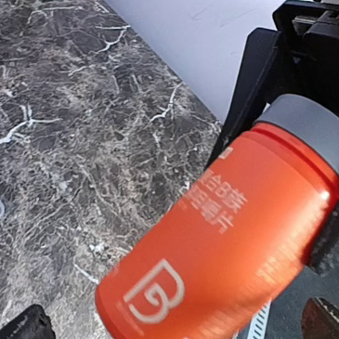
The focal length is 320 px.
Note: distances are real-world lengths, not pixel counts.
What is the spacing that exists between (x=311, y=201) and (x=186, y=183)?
16.64 inches

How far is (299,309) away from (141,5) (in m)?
0.749

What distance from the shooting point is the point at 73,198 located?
35.1cm

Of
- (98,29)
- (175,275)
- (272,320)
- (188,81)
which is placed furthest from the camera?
(188,81)

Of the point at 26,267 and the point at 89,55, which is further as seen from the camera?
the point at 89,55

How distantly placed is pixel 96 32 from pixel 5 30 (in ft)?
0.642

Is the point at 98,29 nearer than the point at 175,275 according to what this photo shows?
No

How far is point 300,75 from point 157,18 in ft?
2.118

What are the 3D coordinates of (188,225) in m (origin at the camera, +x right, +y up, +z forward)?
(0.006, -0.018, 0.101)

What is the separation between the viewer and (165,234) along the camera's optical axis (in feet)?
0.340

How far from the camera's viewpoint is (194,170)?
0.542 m

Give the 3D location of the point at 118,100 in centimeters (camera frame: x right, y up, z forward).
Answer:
(-8.2, 10.9, 49.5)

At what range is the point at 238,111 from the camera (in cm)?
12.8

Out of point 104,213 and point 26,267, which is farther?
point 104,213

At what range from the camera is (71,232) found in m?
0.329

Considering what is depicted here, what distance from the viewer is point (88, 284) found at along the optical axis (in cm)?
31.0

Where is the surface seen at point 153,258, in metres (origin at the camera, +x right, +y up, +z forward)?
(-0.005, -0.029, 0.101)

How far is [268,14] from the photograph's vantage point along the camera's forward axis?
0.612 m

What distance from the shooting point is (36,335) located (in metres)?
0.083

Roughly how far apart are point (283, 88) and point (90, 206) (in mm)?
281

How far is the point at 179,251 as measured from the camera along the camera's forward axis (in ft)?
0.319

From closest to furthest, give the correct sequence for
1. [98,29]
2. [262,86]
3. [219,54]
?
1. [262,86]
2. [98,29]
3. [219,54]

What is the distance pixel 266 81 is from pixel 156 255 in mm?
82
